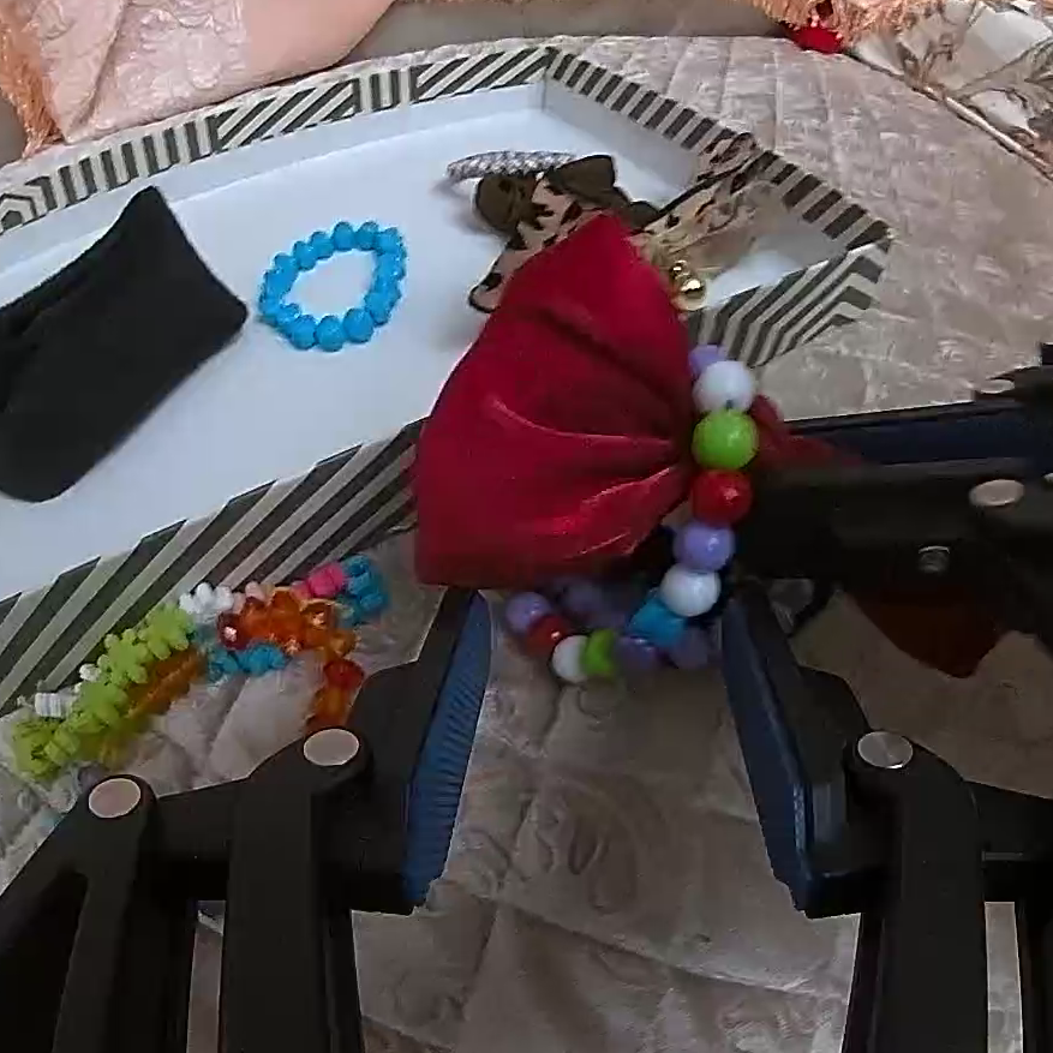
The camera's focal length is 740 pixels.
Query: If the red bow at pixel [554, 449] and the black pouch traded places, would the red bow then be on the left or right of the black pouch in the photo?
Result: left
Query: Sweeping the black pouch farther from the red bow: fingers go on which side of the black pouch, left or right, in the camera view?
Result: right
